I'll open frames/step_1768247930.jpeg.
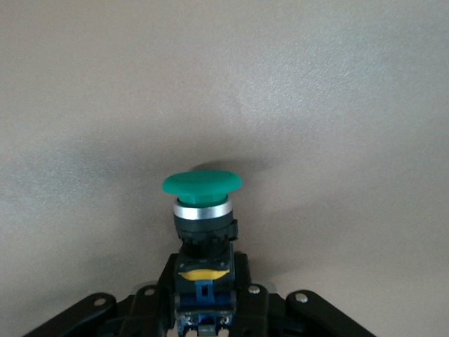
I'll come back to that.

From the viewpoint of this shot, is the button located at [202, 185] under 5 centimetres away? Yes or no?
No
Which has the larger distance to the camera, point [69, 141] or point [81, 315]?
Probably point [69, 141].
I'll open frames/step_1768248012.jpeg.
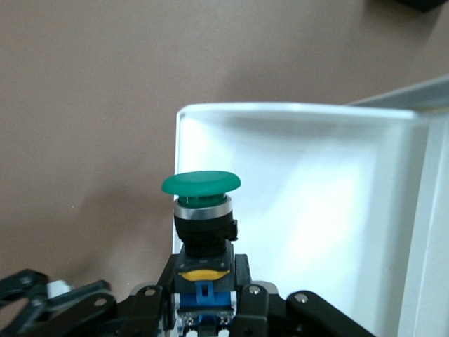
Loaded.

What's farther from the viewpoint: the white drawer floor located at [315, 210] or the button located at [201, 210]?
The white drawer floor, it's more distant.
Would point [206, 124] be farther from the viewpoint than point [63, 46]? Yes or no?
No
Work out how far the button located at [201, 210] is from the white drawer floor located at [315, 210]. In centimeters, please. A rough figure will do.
The distance is about 15 centimetres.
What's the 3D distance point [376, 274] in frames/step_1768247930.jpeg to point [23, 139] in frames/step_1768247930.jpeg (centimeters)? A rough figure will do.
approx 22 centimetres
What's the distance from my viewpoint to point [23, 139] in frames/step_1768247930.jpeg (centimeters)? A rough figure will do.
It's roughly 15 centimetres from the lens.
